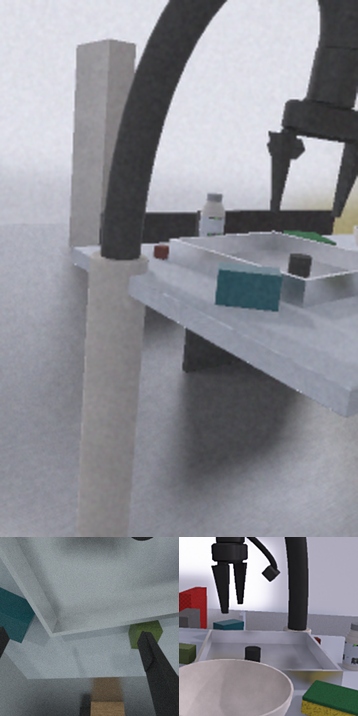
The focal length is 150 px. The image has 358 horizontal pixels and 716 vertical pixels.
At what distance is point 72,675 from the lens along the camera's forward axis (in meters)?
0.370

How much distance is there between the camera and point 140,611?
0.204 metres

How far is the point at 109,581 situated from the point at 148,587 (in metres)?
0.052

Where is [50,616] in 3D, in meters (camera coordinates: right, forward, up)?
(-0.058, 0.224, 0.015)

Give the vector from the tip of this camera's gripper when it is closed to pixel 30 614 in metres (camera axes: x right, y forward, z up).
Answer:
(-0.072, 0.096, 0.024)

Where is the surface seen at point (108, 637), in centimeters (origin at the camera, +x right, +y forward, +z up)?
(3.4, 27.4, -2.0)

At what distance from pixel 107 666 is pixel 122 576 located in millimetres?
210

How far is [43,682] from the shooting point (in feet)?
6.487

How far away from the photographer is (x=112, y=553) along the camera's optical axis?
176 millimetres

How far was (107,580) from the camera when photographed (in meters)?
0.198

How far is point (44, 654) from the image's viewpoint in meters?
0.318

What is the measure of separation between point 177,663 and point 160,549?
23.7 centimetres

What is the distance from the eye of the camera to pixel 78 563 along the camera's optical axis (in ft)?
0.606

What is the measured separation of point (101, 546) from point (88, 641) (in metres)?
0.164

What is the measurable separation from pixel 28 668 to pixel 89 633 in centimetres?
19.6

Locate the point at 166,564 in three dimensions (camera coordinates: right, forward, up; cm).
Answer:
(9.1, 18.1, 7.4)

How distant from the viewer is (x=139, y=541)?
0.166 m

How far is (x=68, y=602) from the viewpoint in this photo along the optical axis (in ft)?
0.733

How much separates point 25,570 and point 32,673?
280 mm
